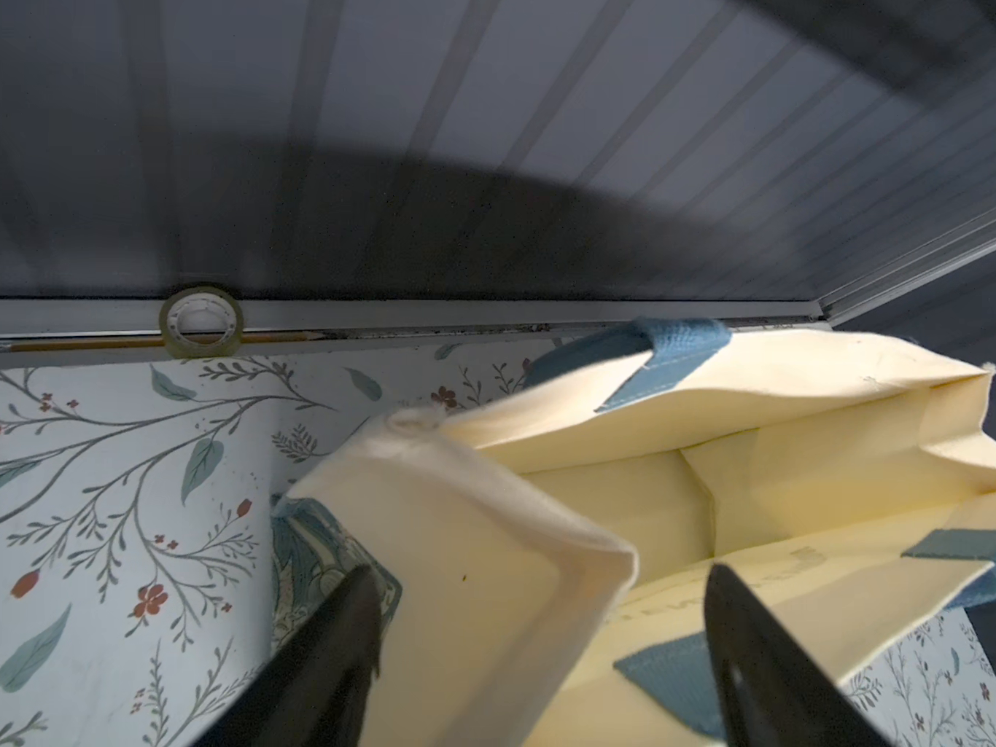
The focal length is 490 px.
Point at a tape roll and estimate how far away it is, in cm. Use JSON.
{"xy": [200, 317], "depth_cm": 30.5}
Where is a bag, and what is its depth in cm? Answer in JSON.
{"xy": [794, 453], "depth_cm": 33.1}
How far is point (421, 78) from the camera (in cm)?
22.2
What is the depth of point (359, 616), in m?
0.09
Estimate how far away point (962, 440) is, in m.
0.26
